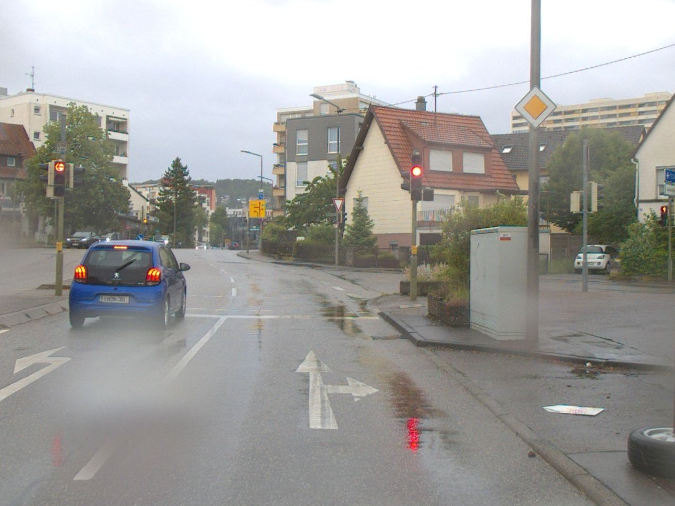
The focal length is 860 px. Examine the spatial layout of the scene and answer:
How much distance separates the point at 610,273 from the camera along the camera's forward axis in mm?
37505

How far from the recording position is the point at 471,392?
8637 mm

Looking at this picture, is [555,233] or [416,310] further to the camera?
[555,233]

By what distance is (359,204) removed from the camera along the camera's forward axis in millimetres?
47936

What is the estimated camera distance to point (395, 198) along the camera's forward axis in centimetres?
4973

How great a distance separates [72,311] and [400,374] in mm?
9350

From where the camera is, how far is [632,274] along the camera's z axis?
121 ft

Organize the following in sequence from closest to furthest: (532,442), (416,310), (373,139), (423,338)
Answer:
(532,442)
(423,338)
(416,310)
(373,139)

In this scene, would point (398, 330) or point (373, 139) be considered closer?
point (398, 330)

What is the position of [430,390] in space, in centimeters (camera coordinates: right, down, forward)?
(96, 136, 893)

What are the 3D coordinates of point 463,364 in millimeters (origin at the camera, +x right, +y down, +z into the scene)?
(1552, 1305, 10593)

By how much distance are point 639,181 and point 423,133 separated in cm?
1411

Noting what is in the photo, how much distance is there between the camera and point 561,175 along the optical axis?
184ft

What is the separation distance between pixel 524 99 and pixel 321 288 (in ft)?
50.6

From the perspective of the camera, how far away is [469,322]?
45.4 ft

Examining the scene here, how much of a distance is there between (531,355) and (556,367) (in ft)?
3.29

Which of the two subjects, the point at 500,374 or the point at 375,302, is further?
the point at 375,302

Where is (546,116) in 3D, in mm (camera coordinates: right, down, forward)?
(2833, -1769, 11640)

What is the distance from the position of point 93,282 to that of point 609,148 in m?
47.1

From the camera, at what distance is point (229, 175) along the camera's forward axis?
77126 millimetres

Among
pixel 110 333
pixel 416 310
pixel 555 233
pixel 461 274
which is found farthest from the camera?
pixel 555 233

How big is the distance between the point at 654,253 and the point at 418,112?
20.2m

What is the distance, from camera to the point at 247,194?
7721 cm
